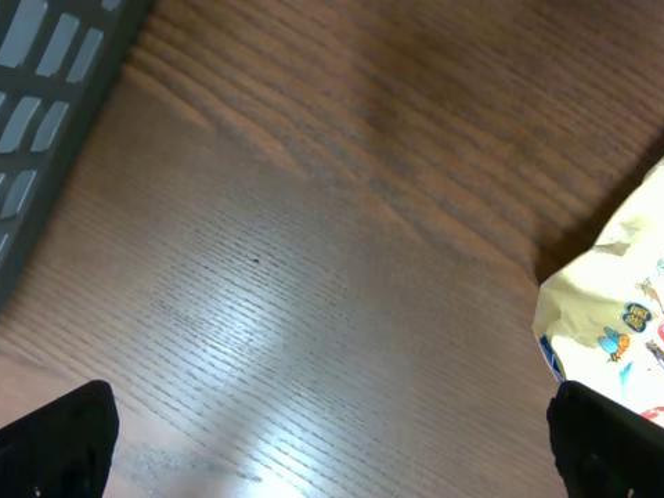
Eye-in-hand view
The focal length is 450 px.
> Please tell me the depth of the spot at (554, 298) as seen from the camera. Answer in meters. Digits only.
0.233
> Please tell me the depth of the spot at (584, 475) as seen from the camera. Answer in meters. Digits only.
0.084
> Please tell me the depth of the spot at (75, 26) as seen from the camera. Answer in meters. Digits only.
0.178
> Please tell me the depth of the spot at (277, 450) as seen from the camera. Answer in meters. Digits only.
0.280
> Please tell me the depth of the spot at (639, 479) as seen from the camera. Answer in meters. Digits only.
0.069
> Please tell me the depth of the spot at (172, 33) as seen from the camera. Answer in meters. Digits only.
0.244
